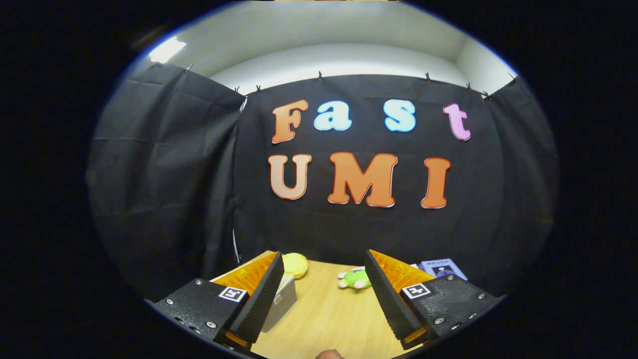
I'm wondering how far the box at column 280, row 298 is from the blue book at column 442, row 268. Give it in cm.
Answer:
65.8 cm
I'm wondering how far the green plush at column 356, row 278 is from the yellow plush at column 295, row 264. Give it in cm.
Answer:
27.1 cm
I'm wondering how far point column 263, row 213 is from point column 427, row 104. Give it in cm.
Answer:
135.9 cm
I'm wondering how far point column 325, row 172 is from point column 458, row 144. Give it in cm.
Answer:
83.3 cm
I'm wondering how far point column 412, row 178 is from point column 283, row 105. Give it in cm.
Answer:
103.8 cm
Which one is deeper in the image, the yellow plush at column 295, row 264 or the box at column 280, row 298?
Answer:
the yellow plush
